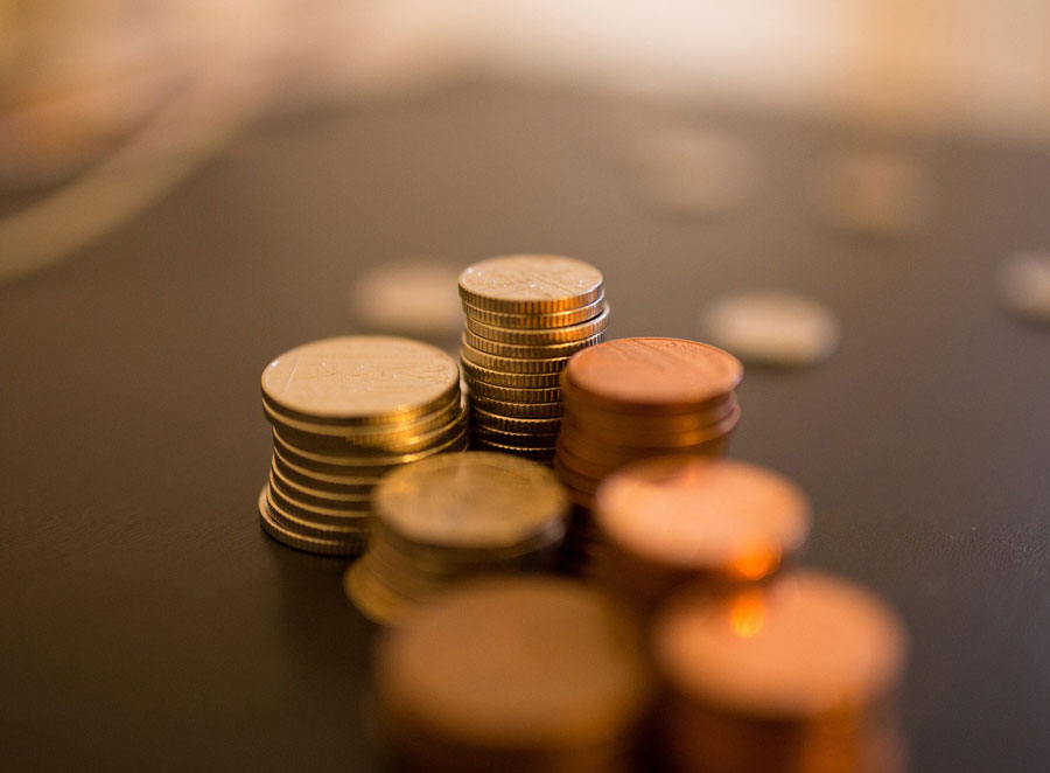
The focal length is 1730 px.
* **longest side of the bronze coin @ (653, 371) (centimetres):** 1.7
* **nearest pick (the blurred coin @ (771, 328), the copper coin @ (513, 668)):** copper coin
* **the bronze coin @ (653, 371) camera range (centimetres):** 16.9
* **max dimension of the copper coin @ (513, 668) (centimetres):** 2.1
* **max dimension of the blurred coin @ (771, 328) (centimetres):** 2.0
